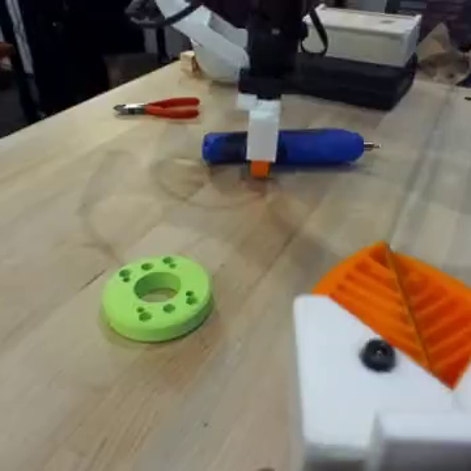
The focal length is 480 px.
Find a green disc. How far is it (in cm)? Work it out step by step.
Location: (157, 292)
Opposite edges: (102, 307), (210, 291)
Span in pixels = sqrt((210 - 102)**2 + (307 - 291)**2) = 109 px
True span ~ 8.5 cm
Distance = focal length * true span / span in pixels = 480 * 8.5 / 109 = 37.4 cm
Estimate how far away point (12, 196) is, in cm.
53.7
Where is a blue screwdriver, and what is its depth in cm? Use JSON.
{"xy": [314, 148], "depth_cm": 59.1}
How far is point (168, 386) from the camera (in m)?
0.339
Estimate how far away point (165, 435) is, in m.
0.309
